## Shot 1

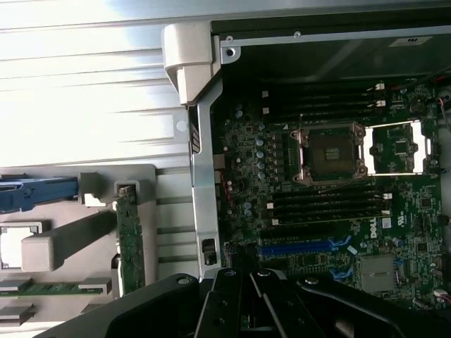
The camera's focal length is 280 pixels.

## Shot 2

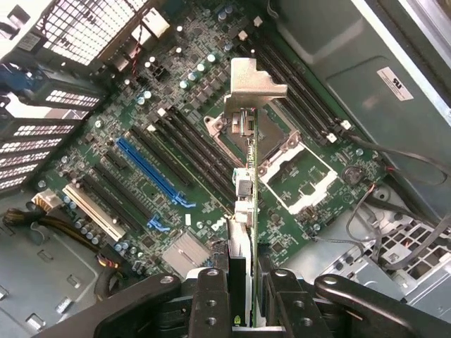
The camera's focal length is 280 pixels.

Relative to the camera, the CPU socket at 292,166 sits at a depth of 32 cm.
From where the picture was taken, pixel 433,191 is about 28 cm away.
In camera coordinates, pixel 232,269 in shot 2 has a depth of 13 cm.
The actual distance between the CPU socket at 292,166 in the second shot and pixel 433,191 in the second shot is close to 15 cm.
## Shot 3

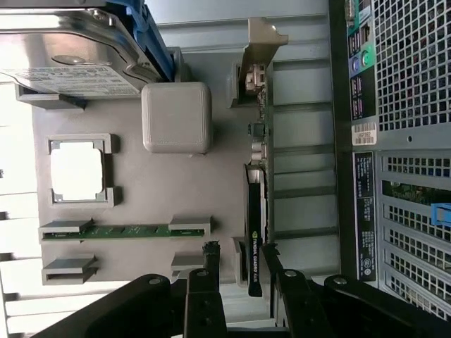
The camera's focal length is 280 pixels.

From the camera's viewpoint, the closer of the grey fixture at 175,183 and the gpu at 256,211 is the gpu.
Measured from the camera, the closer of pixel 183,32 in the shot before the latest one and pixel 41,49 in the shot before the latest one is pixel 41,49 in the shot before the latest one.
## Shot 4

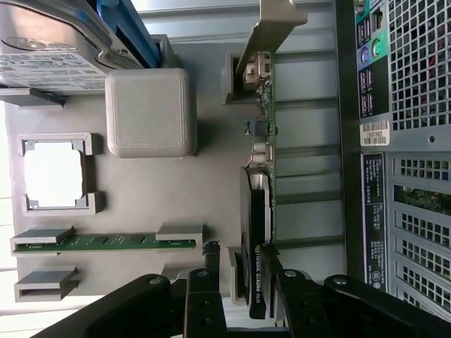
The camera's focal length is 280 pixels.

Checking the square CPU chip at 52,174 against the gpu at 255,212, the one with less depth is the gpu.
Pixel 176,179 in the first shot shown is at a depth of 37 cm.
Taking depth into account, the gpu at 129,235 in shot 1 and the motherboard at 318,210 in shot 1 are 23 cm apart.
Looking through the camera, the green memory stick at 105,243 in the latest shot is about 21 cm away.
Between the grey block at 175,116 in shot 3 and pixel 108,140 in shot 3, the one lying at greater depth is pixel 108,140 in shot 3.
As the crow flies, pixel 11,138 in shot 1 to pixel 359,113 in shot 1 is 46 cm.
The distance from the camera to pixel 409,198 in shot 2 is 34 cm.
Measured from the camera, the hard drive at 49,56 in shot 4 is 13 cm away.
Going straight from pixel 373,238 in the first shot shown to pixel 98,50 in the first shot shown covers 44 cm.
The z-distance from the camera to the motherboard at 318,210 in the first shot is 35 cm.
